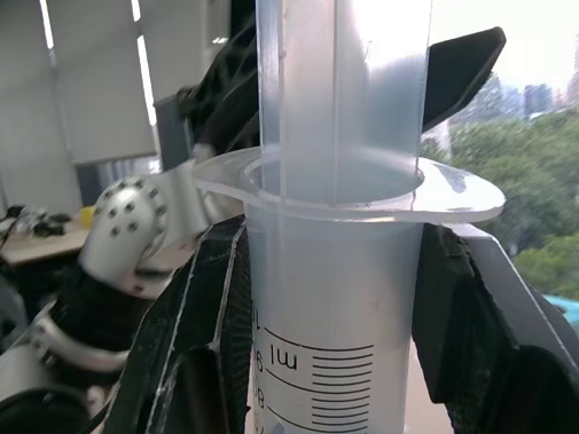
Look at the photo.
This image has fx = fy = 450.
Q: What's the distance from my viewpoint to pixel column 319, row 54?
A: About 2.7 inches
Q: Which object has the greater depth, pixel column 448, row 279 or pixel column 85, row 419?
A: Pixel column 85, row 419
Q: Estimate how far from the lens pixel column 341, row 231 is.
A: About 2.9 inches
